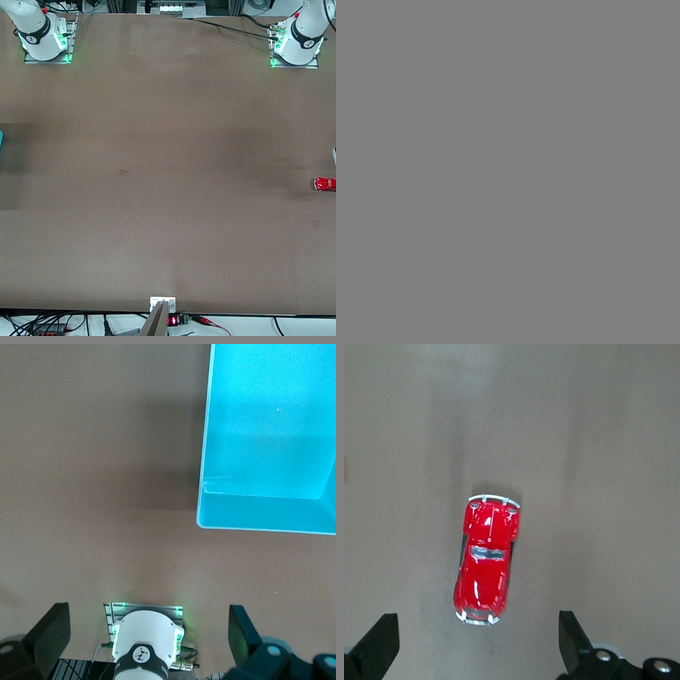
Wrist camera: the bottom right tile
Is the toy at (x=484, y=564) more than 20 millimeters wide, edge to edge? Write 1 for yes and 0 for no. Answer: 1
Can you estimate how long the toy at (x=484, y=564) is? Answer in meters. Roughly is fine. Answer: 0.12 meters
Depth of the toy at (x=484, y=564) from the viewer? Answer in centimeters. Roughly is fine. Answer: 22 centimeters
